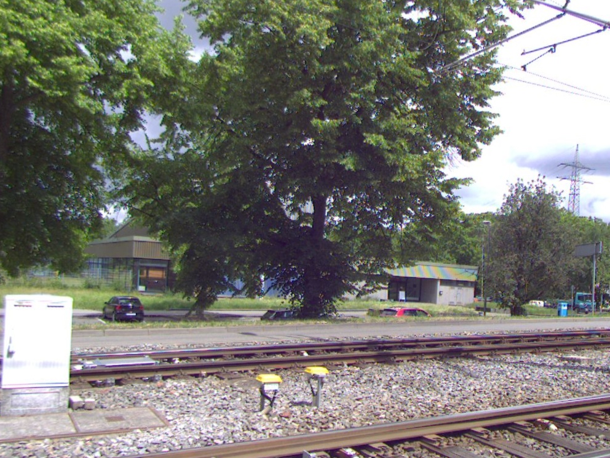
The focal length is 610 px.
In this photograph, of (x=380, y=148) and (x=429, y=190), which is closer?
(x=380, y=148)

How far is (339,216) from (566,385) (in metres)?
20.7

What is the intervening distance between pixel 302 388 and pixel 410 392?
54.3 inches

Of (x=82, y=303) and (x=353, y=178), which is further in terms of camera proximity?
(x=82, y=303)

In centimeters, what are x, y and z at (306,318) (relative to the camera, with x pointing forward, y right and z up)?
(1715, 6, -245)

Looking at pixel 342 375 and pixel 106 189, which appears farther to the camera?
pixel 106 189

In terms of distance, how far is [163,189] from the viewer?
2114 centimetres

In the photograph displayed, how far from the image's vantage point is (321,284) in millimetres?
19711

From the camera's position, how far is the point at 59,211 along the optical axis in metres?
19.6

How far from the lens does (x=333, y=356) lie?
32.0 feet

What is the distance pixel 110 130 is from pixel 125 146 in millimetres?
773

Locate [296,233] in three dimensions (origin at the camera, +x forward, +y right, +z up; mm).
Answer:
(21125, -268, -146)

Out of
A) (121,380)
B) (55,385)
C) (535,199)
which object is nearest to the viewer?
(55,385)

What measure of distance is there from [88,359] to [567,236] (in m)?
28.0

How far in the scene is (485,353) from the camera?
10.9 metres

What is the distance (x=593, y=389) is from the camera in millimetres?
7678

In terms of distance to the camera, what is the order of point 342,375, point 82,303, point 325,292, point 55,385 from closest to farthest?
point 55,385
point 342,375
point 325,292
point 82,303

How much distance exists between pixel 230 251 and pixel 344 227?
5190 millimetres

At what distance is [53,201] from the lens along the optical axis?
59.7 feet

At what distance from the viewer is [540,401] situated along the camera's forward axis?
622 centimetres

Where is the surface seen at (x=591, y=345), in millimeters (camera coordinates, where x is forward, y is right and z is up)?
(12405, 6123, -2370)

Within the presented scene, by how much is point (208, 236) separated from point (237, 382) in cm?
1125

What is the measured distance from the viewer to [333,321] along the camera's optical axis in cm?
1722
